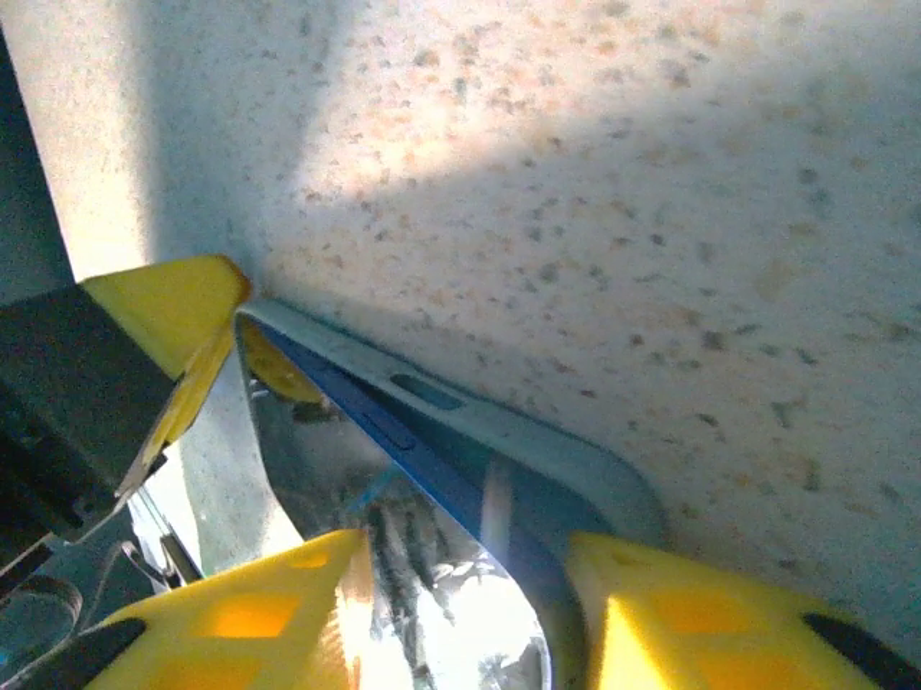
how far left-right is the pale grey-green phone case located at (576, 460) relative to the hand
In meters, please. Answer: Right 0.017 m.
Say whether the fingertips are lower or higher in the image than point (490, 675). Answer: Higher.
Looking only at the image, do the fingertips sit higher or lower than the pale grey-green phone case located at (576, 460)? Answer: Lower.
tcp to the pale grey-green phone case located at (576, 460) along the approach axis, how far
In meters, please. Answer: 0.008 m.
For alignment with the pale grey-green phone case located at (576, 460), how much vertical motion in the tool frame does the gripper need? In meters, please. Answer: Up 0.014 m.
